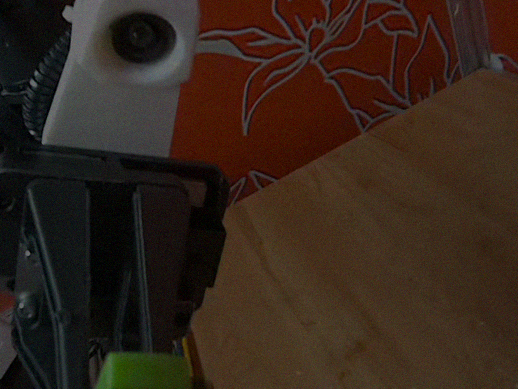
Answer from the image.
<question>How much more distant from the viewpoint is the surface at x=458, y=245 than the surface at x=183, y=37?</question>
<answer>The surface at x=458, y=245 is 479 mm farther back.</answer>
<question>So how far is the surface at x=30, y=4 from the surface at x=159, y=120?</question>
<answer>~96 mm</answer>
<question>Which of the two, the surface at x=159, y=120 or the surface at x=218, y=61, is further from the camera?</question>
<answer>The surface at x=218, y=61, it's more distant.</answer>
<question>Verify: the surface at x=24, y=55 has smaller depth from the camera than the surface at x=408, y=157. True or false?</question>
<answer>True.</answer>
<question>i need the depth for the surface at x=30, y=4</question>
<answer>224 mm or so.</answer>
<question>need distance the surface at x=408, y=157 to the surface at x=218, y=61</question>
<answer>That's roughly 307 mm.</answer>
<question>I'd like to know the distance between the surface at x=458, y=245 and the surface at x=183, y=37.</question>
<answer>Looks like 544 mm.</answer>
